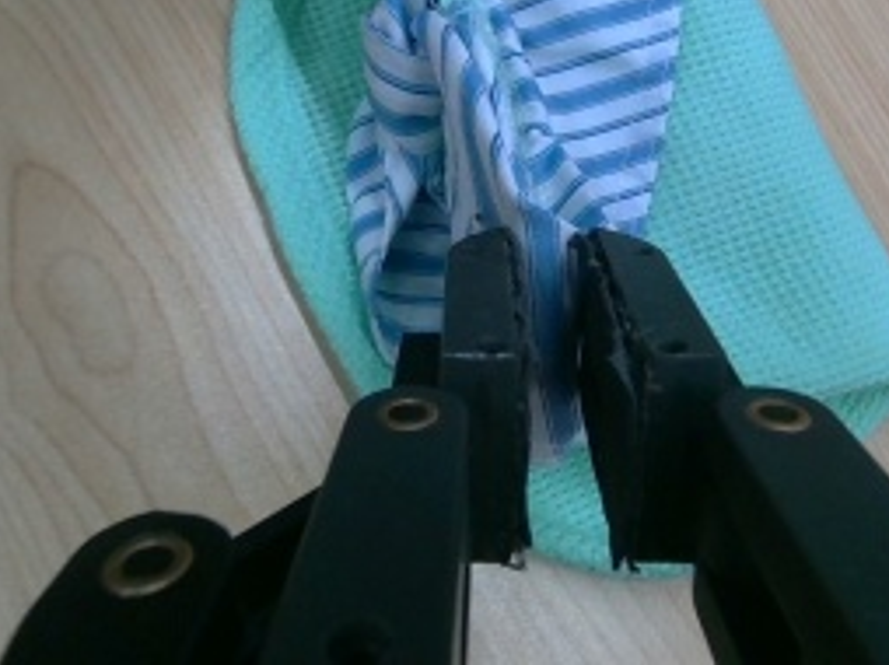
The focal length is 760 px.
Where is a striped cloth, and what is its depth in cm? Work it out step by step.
Position in the image: (544, 19)
Edges: (347, 153), (673, 73)
Size in pixels = √((673 - 347)² + (153 - 73)²) = 336 px
Actual size ≈ 7.1 cm
Depth = focal length · actual size / size in pixels = 760 · 7.1 / 336 = 16.1 cm
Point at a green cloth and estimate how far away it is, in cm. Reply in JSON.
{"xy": [761, 232], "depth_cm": 16.2}
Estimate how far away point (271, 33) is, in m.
0.165
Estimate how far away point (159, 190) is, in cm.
15.0
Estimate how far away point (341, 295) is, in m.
0.150
